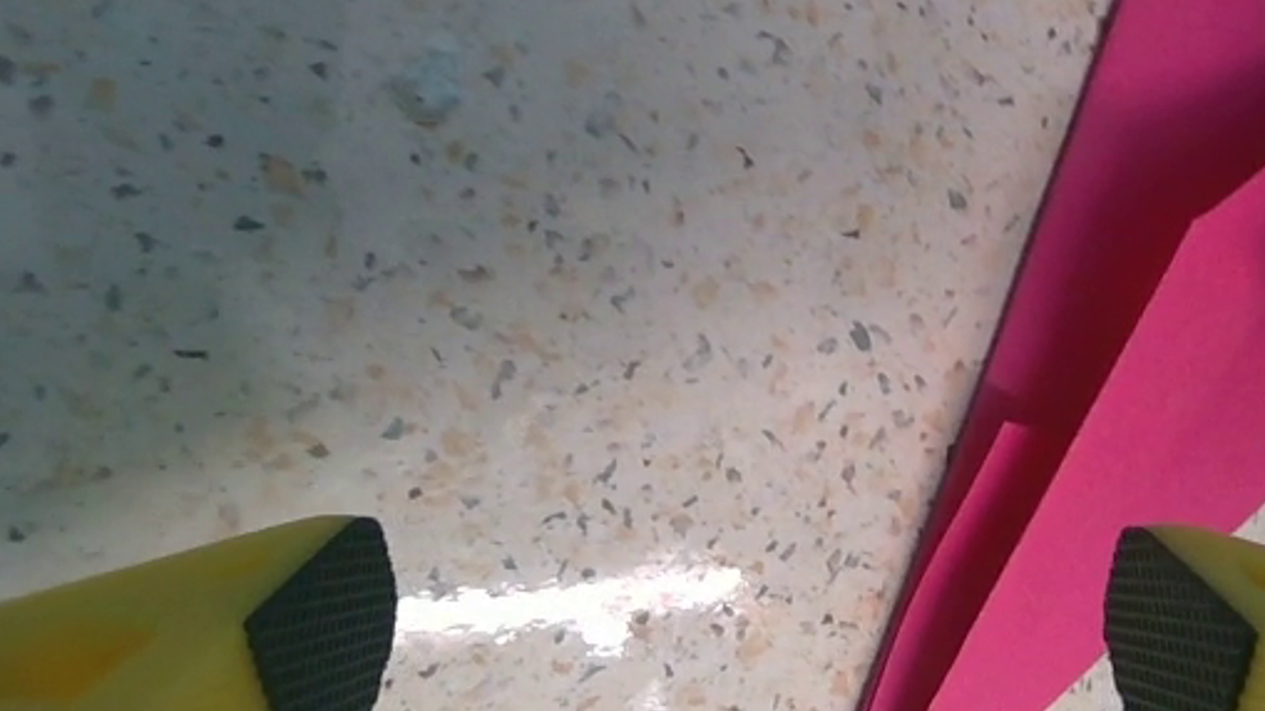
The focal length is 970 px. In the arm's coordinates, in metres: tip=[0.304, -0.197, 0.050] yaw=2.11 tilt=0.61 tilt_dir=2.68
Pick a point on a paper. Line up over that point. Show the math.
Paper: at (1141, 386)
Going straight down, the gripper lands at: (593, 430)
Offset right in the image ≈ 0.099 m
Offset up in the image ≈ -0.008 m, after correcting for the viewing angle (in raw pixels, the point is above the landing spot)
Image right, in the arm's axes = (cos(yaw), sin(yaw)) = (cos(2.11), sin(2.11)) = (-0.513, 0.858)
Image up, in the arm's axes = (-sin(yaw), cos(yaw)) = (-0.858, -0.513)
Move = offset right * image right + offset up * image up = 0.099 * (-0.513, 0.858) + (-0.008) * (-0.858, -0.513) = (-0.044, 0.089) m
Target = tip + move = (0.304, -0.197) + (-0.044, 0.089) = (0.260, -0.108) m
Length of the move = sqrt((-0.044)^2 + 0.089^2) = 0.099 m
Already lined up (within 0.02 m)? 0.099 >= 0.02, so no
